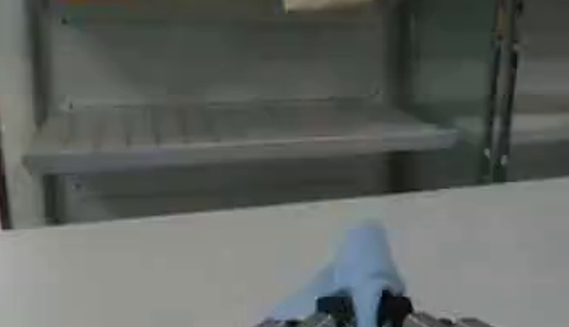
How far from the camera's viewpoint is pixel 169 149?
1.105m

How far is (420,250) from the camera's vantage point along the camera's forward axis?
502 mm

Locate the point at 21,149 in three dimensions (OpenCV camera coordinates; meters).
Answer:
(-0.483, -0.026, 1.063)

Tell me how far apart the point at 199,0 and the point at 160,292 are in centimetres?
108.5

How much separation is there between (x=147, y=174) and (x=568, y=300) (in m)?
1.166

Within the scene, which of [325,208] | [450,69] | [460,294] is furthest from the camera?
[450,69]

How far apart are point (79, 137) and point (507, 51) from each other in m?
0.893

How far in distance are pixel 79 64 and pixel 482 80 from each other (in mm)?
932

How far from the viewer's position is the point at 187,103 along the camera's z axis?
57.22 inches

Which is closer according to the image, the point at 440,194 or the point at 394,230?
the point at 394,230

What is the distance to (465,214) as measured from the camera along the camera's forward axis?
58.6 centimetres

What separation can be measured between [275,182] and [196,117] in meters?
0.302

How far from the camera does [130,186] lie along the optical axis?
1426mm

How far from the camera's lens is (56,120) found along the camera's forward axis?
1.294m

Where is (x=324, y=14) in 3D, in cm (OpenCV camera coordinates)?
(10.7, -39.4, 147.6)

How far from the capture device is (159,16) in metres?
1.377

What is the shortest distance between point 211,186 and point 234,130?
29.1 centimetres

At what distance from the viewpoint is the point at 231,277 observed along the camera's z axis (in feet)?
1.496

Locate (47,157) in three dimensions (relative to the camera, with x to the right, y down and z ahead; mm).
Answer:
(-428, -10, 1047)

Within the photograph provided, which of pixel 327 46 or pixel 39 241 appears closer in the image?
pixel 39 241

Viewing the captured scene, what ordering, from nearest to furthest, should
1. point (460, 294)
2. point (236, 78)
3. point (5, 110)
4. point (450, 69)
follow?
1. point (460, 294)
2. point (5, 110)
3. point (450, 69)
4. point (236, 78)

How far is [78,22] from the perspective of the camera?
1.340 meters

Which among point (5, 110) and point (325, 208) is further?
point (5, 110)
